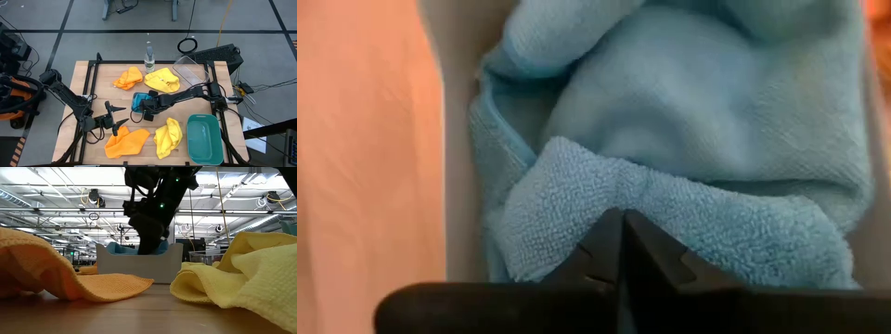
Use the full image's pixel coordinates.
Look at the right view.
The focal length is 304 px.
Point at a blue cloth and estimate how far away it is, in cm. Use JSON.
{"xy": [687, 139], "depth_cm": 11.0}
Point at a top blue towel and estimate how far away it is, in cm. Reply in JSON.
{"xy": [603, 189], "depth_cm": 10.5}
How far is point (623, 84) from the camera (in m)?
0.11
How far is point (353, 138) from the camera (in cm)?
13.4
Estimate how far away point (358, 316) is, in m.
0.13
